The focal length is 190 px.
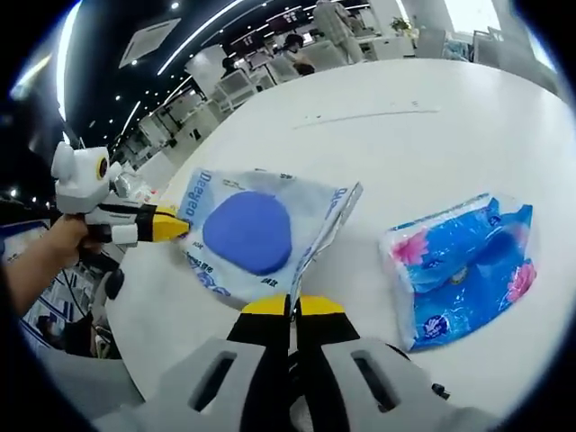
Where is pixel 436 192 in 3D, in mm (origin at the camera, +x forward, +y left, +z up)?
(149, -145, 21)

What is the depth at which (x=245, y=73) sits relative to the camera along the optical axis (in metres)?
2.051

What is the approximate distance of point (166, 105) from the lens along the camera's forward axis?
403.2cm

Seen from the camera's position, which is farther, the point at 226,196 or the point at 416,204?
the point at 226,196

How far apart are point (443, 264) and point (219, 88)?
3.123 metres

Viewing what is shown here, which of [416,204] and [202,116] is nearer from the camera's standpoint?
[416,204]

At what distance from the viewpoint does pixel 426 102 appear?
24.8 cm

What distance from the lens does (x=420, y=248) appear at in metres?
0.119

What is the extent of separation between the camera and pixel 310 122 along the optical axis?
0.348m

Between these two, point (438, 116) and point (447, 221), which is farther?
point (438, 116)

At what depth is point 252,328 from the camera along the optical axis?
7.5 centimetres

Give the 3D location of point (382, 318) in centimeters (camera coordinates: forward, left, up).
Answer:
(11.1, -6.6, -7.6)

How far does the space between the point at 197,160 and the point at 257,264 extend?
0.502 metres

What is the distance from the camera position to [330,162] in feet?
0.801

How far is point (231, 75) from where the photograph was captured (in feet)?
6.629

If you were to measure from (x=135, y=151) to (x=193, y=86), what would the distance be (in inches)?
100.49

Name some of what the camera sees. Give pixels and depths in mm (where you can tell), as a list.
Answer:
- bright blue tissue pack [463,270]
- clear plastic bag [261,236]
- round white table [432,117]: 217 mm

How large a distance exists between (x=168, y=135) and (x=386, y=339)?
622.4cm
